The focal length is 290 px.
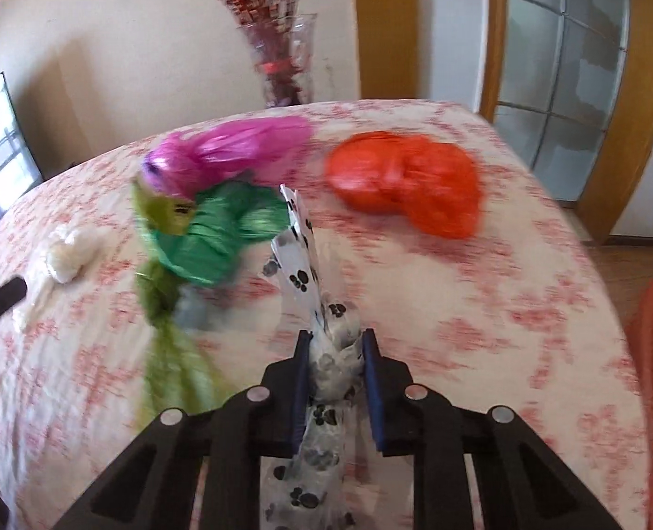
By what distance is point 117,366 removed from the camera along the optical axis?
13.2cm

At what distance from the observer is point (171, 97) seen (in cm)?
68.8

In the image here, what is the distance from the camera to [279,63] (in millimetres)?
391

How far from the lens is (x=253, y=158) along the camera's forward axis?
181mm

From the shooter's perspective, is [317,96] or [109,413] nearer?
[109,413]

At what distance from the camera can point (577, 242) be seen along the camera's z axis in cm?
16.0

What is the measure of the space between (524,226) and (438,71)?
703 mm

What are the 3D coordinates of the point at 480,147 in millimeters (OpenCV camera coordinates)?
(162, -126, 255)

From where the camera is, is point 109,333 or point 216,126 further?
point 216,126

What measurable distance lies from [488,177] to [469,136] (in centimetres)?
8.6

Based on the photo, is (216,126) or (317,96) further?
(317,96)

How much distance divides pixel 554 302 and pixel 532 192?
11.9cm

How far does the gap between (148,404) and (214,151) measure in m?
0.16

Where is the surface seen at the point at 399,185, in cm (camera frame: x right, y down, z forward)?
(4.2, -4.6, 15.6)

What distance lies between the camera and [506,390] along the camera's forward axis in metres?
0.11

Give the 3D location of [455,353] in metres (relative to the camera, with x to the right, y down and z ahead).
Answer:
(0.062, 0.043, 0.124)

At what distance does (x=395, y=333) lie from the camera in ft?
0.44

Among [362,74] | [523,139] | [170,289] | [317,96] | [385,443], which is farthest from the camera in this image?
[523,139]

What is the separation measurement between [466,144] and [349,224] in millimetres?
180

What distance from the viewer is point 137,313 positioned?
0.511 ft

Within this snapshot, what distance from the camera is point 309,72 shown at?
428 millimetres

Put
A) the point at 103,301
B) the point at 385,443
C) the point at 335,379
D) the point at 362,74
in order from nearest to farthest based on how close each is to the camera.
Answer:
the point at 385,443 → the point at 335,379 → the point at 103,301 → the point at 362,74

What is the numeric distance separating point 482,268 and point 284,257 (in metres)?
0.12
